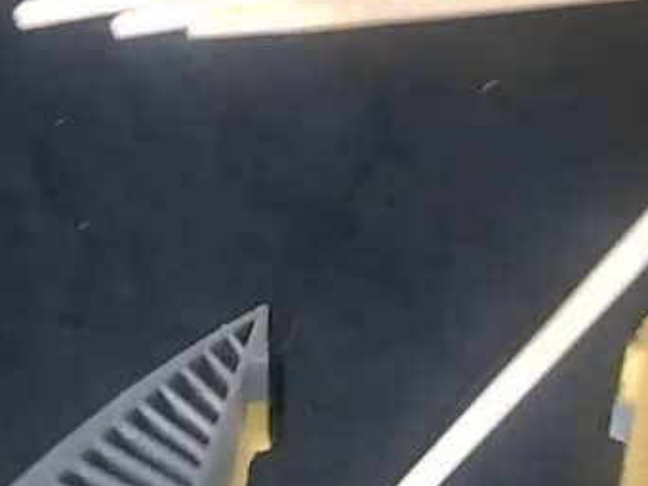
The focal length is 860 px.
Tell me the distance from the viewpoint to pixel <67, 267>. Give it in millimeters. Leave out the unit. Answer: 182
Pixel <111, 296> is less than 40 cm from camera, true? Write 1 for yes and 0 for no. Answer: 1
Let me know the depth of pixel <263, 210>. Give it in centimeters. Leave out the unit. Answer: 17
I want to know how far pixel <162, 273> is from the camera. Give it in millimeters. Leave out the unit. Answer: 178
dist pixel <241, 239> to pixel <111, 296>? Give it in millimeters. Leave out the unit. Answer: 32
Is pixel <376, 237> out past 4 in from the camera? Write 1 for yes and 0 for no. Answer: 1
